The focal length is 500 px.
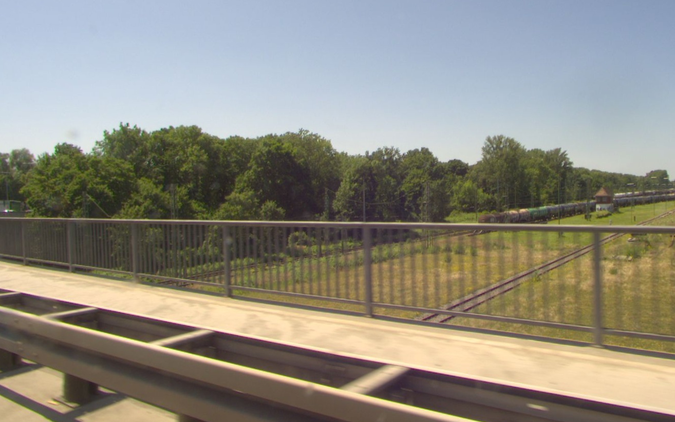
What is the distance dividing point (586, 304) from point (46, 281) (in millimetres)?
41520

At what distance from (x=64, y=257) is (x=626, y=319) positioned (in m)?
37.1

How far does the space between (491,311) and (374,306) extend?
971 centimetres

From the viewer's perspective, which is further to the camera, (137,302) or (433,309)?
(433,309)

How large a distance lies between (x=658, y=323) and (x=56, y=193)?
253 feet

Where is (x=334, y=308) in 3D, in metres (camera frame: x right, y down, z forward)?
(-0.16, 7.93, 42.98)

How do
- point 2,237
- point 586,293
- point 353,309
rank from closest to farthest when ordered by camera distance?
point 2,237 < point 353,309 < point 586,293

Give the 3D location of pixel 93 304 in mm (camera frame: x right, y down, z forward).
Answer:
(-3187, 1184, 6995)

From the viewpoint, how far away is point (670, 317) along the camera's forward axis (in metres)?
35.5

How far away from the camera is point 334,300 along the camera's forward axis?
46.4m

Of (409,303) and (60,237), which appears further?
(409,303)

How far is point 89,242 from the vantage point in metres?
9.69

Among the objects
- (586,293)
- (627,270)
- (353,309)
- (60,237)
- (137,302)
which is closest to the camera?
(137,302)

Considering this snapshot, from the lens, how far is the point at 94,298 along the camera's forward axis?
749 centimetres

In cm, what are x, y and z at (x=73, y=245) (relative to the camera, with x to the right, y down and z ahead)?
(-498, 64, 1011)

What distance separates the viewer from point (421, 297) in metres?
46.1

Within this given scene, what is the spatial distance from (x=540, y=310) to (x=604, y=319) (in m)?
4.62

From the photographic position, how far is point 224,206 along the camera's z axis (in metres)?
81.0

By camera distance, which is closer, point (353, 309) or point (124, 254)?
point (124, 254)

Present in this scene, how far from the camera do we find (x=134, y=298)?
23.8ft

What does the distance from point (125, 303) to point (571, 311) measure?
3867 centimetres

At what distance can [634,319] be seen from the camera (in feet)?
116

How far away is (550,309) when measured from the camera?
38.8m
